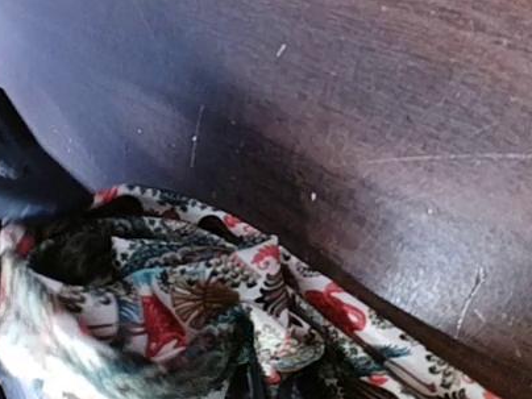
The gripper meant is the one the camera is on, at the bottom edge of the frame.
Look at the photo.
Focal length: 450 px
### Which side would I find the fabric located at [134, 303] on relative to my fingers, left or right?
left

### Compute the depth of the fabric located at [134, 303] in camera coordinates.
78 mm

### In the wrist cam view, is the fabric located at [134, 303] up or down from where the gripper points, and by how much?
28 mm up

